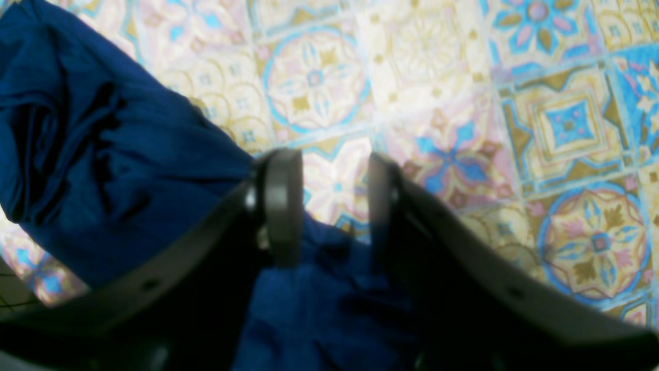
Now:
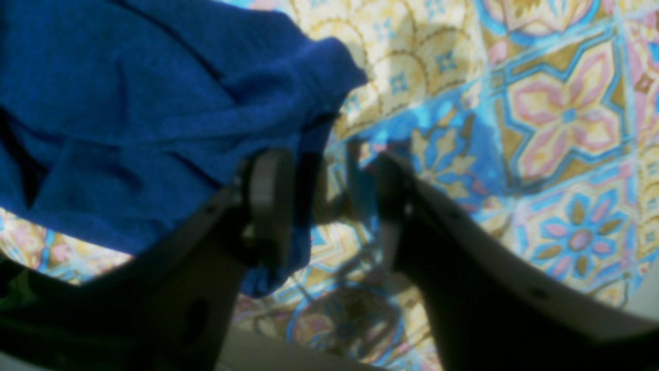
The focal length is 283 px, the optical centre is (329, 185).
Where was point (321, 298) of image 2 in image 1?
out of view
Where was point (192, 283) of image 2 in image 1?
on the gripper
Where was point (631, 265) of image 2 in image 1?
out of view
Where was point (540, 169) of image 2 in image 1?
out of view
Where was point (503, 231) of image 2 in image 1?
out of view
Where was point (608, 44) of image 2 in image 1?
[646, 309]
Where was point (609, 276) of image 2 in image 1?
out of view
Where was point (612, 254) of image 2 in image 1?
out of view
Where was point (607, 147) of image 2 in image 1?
out of view
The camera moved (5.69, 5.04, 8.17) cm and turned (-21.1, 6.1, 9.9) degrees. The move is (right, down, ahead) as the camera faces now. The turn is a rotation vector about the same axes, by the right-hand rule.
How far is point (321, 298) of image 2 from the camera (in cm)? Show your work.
Same point in image 1: out of view, so can't triangulate
Depth by eye: about 20.2 cm
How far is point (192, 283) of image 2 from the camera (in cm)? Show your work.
Same point in image 1: it moves with the camera, so can't triangulate
Depth by eye: about 6.7 cm
